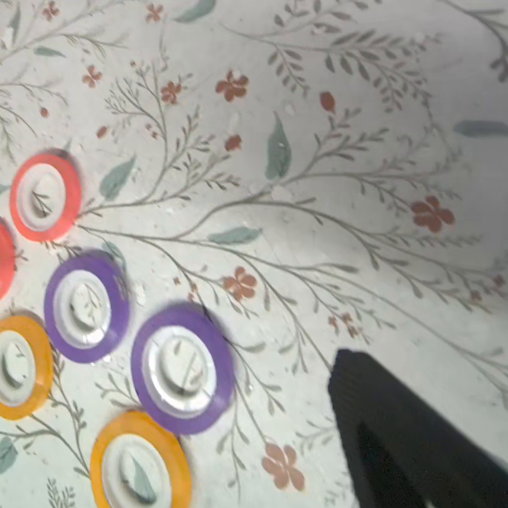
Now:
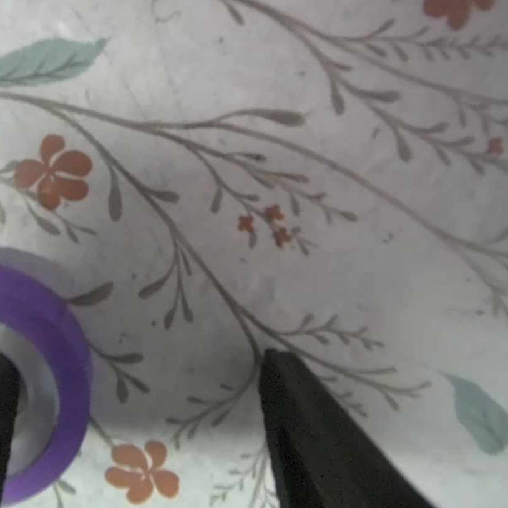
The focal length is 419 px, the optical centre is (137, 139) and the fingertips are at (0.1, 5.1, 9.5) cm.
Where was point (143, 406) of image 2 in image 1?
[283, 419]
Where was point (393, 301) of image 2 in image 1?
[428, 382]
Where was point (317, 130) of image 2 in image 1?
[365, 277]
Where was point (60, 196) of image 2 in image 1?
[242, 294]
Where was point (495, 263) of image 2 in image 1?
[496, 370]
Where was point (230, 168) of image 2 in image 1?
[322, 291]
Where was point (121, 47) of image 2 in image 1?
[269, 232]
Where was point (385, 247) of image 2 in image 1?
[416, 347]
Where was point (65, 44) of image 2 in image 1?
[246, 229]
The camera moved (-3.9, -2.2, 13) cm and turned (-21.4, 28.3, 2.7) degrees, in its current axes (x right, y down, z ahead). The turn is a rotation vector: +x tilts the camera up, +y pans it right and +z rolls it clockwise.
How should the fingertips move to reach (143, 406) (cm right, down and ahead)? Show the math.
In image 1: (283, 419)
Lens distortion: small
With the camera's turn undone = (283, 419) rotated by (21.4, -28.3, -2.7) degrees = (70, 221)
Disparity in y = 221 - 406 = -185 px
Pixels from centre = 221 - 139 = 82 px
Depth = (focal length * move down - pixels from centre * move ahead) / disparity = (419 * (-2.2) - 82 * 13) / (-185) = (-921.8 - 1066) / (-185) = -1987.8 / (-185) = 10.7 cm
Right of the camera: about 0.1 cm
Down from the camera: about 6.3 cm
Offset = (right, down, depth) - fingertips = (0.1, 6.3, 10.7) - (0.1, 5.1, 9.5) = (0.0, 1.2, 1.2) cm
Would the fingertips close on that exact spot? maybe
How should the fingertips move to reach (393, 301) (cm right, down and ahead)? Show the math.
In image 1: (428, 382)
Lens distortion: small
With the camera's turn undone = (428, 382) rotated by (21.4, -28.3, -2.7) degrees = (173, 173)
Disparity in x = 173 - 393 = -220 px
Pixels from centre = 173 - 137 = 36 px
Depth = (focal length * move right - pixels from centre * move ahead) / disparity = (419 * (-3.9) - 36 * 13) / (-220) = (-1634.1 - 468) / (-220) = -2102.1 / (-220) = 9.6 cm
Right of the camera: about 5.8 cm
Down from the camera: about 3.4 cm
Offset = (right, down, depth) - fingertips = (5.8, 3.4, 9.6) - (0.1, 5.1, 9.5) = (5.7, -1.7, 0.1) cm
Would the fingertips close on that exact spot? no
